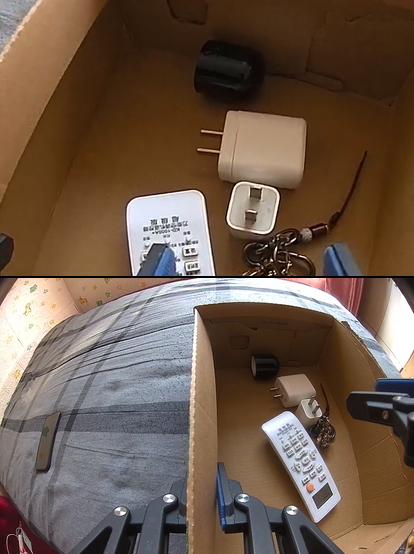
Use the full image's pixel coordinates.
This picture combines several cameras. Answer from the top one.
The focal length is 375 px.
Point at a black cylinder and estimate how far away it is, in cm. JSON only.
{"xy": [228, 72], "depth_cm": 23.4}
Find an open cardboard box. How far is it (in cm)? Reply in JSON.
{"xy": [28, 111], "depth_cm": 16.6}
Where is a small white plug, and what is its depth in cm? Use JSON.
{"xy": [254, 212], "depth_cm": 19.5}
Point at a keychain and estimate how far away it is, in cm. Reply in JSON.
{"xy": [277, 270], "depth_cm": 20.7}
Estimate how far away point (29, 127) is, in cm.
16.8
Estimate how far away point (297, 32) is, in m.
0.224
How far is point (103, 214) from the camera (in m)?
0.228
